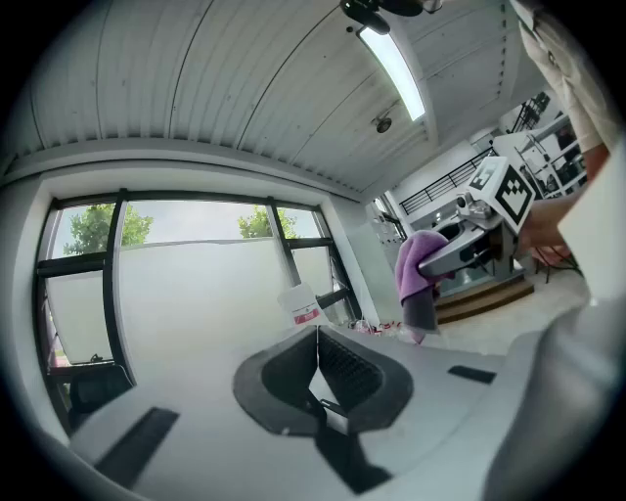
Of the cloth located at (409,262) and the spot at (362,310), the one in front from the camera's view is the cloth located at (409,262).
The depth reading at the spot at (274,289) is 1.55 m.
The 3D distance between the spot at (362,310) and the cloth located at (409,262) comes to 2.20 m.
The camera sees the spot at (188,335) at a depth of 0.87 m.
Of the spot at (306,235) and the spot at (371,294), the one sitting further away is the spot at (306,235).
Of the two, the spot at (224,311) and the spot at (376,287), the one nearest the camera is the spot at (224,311).
